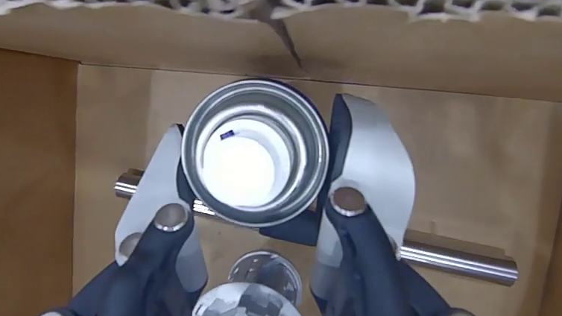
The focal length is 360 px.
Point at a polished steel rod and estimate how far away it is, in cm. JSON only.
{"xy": [472, 265], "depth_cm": 18.9}
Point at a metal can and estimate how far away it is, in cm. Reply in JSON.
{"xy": [256, 140], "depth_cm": 9.9}
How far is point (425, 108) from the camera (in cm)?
19.8
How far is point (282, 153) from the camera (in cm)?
9.9
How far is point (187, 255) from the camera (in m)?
0.091
